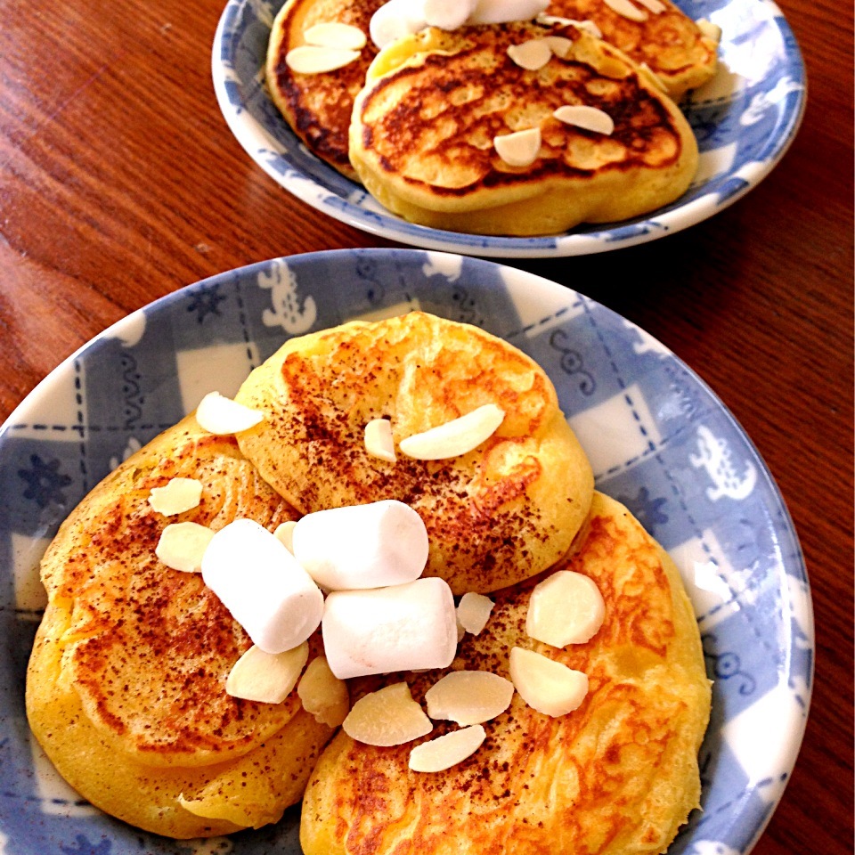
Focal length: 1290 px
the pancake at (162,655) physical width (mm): 72
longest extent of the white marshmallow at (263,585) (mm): 26
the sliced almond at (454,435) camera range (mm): 265
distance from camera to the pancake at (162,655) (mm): 245
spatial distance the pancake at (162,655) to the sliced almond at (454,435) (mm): 72
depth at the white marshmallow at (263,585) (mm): 239
